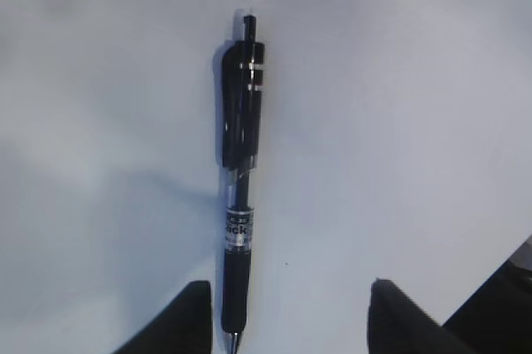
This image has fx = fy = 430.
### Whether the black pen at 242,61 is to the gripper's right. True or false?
False

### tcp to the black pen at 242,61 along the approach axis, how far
About 6.7 cm

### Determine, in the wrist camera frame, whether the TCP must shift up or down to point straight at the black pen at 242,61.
Up

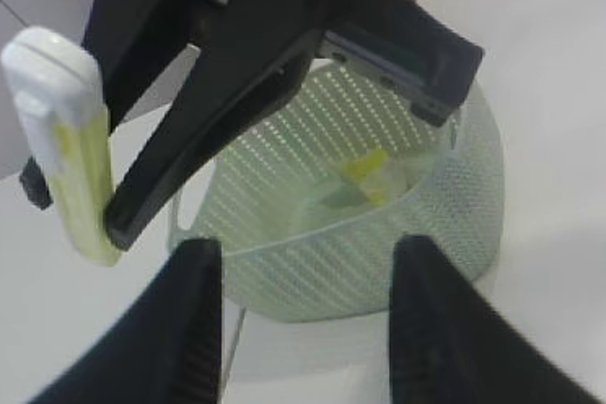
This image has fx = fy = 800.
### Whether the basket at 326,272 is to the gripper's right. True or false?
True

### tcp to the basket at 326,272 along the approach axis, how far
About 28.8 cm

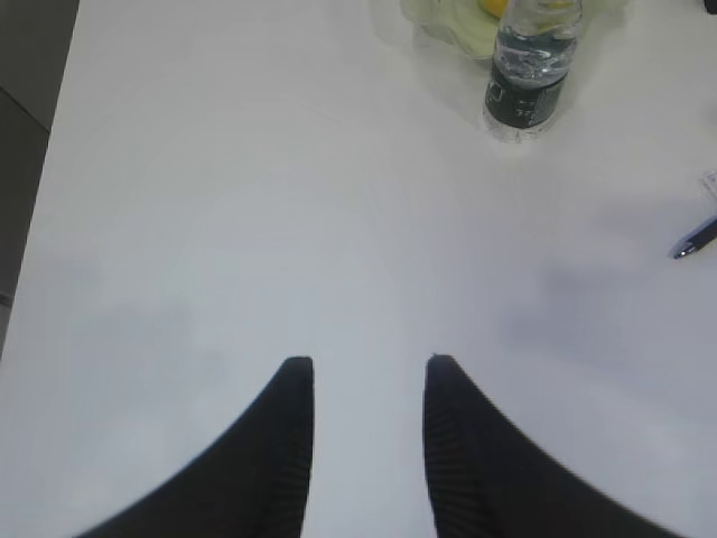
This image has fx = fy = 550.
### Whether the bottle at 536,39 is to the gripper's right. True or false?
True

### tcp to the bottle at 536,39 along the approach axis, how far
About 32.0 cm

